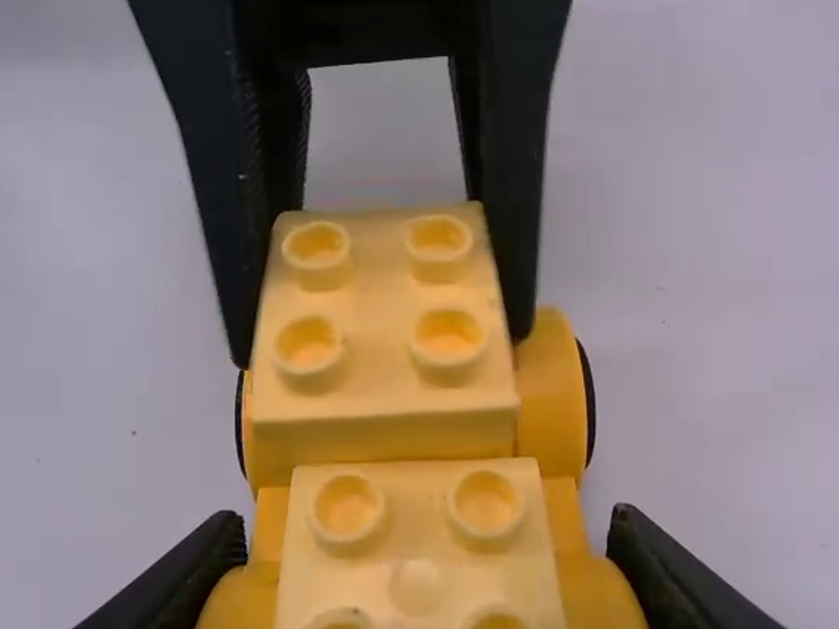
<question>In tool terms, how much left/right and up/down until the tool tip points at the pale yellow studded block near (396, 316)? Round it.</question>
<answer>0 cm to the left and 4 cm up, then it's aligned.</answer>
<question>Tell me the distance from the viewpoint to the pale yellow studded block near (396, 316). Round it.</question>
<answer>8 cm or so.</answer>
